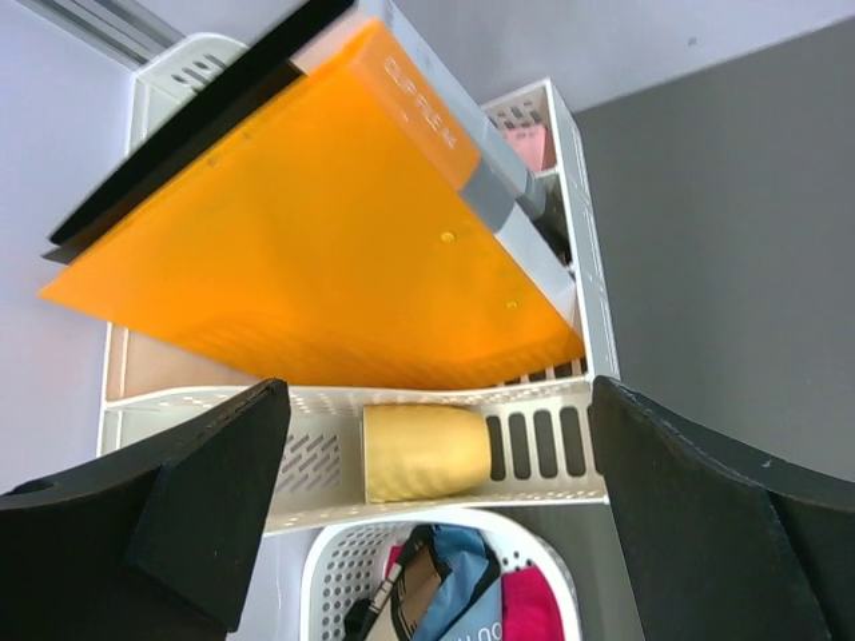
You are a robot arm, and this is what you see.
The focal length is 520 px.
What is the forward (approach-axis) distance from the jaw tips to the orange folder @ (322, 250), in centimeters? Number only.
13.6

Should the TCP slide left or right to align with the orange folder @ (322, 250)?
left

